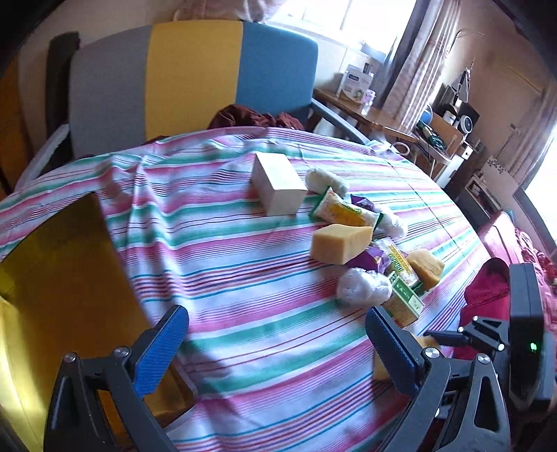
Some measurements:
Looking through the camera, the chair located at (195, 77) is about 60.2 cm away.
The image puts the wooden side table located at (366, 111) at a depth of 96.2 cm.
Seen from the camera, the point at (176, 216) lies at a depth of 27.3 cm.
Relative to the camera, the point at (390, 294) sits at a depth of 23.0 cm.
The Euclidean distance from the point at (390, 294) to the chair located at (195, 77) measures 92.4 cm.
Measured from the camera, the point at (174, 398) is 14.3 cm away.
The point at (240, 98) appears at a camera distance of 74.1 cm.
